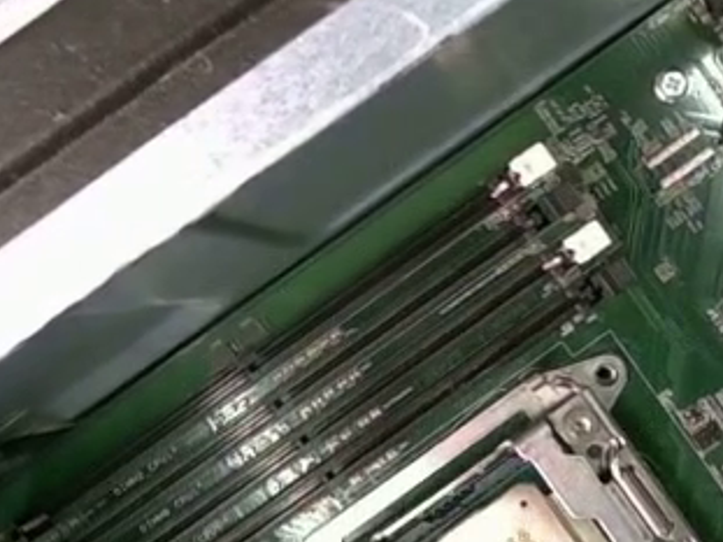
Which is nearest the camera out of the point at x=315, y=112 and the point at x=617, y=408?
The point at x=315, y=112, by the look of it.
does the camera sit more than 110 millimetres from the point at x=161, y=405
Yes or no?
Yes
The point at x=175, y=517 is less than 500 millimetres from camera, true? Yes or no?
Yes
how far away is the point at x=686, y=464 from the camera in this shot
Around 210 millimetres.
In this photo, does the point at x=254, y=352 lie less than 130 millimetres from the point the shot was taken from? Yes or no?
No
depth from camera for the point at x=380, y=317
Its depth is about 215 millimetres.
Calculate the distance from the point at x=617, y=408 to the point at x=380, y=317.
60 millimetres or so.
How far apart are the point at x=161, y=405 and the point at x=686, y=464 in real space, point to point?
It's about 124 millimetres.
